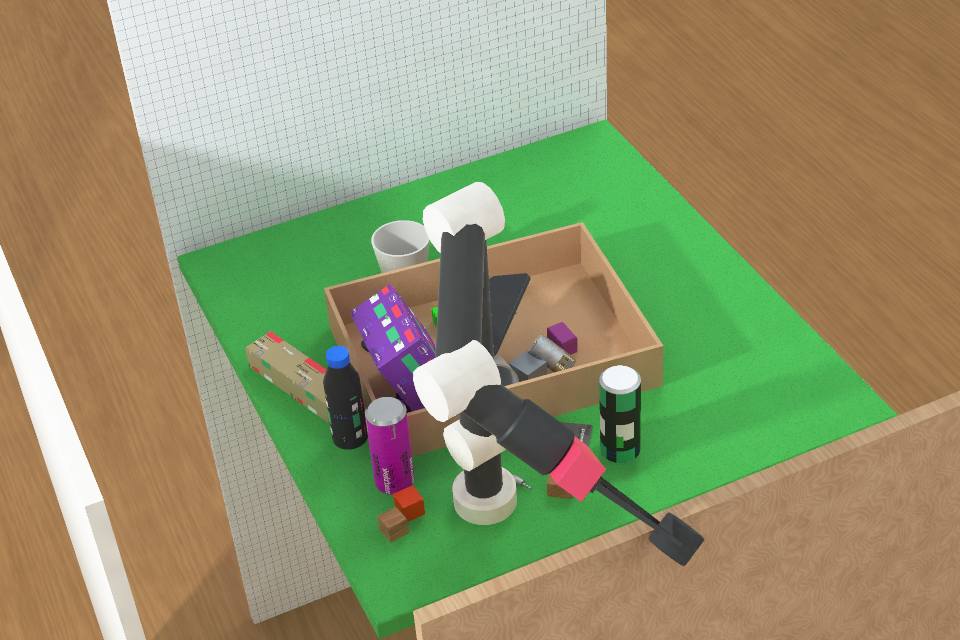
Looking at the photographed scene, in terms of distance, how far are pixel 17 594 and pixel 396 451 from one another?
4.839 feet

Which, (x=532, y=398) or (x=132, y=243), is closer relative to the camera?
(x=532, y=398)

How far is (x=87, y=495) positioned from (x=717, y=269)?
1.12 meters

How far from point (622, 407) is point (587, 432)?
0.13m

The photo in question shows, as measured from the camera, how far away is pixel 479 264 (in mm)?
1763

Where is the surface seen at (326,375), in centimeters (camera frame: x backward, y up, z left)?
(-214.2, -7.3, 20.1)

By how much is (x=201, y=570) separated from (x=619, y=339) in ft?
4.24

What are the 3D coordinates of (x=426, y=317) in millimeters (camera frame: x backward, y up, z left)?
(-2401, 4, 79)

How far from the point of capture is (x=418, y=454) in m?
2.19

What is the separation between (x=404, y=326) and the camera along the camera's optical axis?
2.17m

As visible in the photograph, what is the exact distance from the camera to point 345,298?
2369mm

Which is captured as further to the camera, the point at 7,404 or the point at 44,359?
the point at 7,404

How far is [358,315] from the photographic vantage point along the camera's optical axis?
2.25 m

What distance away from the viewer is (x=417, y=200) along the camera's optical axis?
8.617 ft

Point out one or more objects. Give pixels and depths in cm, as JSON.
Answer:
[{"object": "cup", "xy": [400, 245], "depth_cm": 246.9}, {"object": "can", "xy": [620, 414], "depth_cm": 209.3}]

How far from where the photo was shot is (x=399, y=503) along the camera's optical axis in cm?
208.8

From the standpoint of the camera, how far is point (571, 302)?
94.79 inches

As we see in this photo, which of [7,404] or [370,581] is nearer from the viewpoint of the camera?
[370,581]
